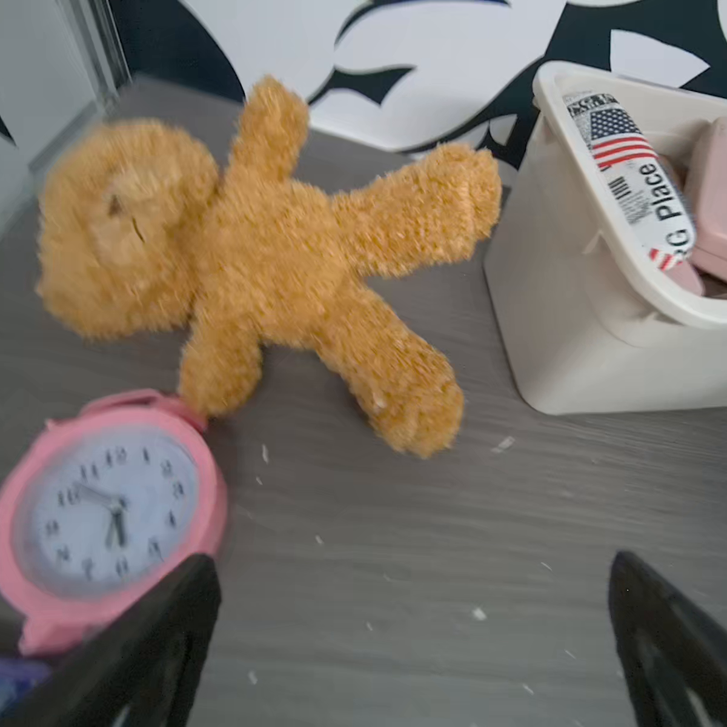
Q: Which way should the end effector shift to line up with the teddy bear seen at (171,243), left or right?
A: To line up with the teddy bear, the gripper must shift left.
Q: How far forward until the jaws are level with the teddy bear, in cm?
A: The fingertips would draw even with the teddy bear after a forward move of 18.6 cm.
